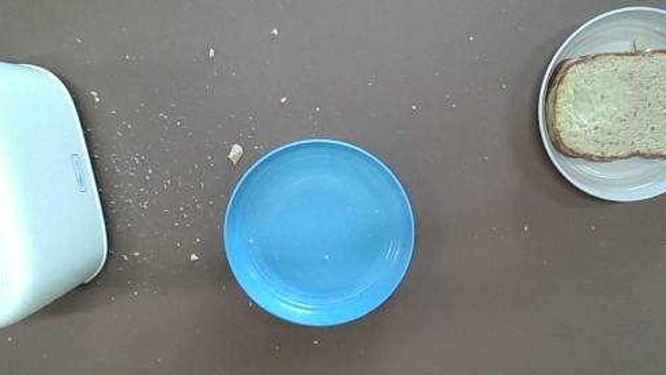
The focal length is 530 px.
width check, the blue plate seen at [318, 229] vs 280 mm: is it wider no
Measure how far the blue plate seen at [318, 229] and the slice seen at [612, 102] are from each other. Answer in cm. around 33.2 cm
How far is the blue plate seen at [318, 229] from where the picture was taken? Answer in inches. around 22.3 in
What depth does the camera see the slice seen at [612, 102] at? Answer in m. around 0.541 m
